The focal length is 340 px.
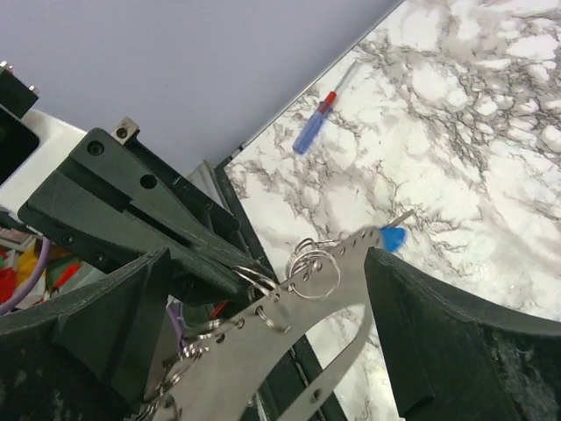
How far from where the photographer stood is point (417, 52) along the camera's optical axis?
54.0cm

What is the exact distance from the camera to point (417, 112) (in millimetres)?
489

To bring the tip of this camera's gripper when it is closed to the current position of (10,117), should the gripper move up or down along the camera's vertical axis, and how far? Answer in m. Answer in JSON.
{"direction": "up", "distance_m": 0.067}

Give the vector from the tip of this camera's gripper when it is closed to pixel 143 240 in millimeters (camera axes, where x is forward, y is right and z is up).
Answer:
(11, -59, 7)

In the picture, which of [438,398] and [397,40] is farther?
[397,40]

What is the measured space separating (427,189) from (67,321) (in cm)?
42.6

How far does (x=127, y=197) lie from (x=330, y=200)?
36.8 centimetres

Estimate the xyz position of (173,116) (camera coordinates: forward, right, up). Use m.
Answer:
(0.650, -0.209, 0.184)

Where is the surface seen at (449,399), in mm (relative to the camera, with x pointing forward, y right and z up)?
(77, 38, -42)

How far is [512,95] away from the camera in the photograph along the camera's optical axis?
0.422 m

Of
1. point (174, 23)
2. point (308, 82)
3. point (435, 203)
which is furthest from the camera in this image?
point (308, 82)

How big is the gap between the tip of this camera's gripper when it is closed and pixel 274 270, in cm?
36.8

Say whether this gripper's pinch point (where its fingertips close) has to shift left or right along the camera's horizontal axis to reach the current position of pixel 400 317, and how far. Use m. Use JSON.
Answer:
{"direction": "right", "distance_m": 0.043}

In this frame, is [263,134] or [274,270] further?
[263,134]

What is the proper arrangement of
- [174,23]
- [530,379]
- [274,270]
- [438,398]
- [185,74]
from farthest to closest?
[185,74], [174,23], [274,270], [438,398], [530,379]

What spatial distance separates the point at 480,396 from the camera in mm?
65

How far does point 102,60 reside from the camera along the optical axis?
1.787 ft

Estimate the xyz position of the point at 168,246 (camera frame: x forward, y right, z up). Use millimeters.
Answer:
(156, -52, -15)

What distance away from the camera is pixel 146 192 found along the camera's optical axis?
0.171m

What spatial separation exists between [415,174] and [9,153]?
418mm

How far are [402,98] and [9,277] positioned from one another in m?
2.383

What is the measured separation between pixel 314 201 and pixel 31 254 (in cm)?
224.3

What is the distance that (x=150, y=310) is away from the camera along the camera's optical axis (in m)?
0.122

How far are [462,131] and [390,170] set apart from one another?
10.1 cm

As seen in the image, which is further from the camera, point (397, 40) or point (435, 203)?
point (397, 40)

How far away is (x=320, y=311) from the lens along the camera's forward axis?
0.148 metres

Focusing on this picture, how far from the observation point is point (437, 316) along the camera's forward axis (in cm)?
8.2
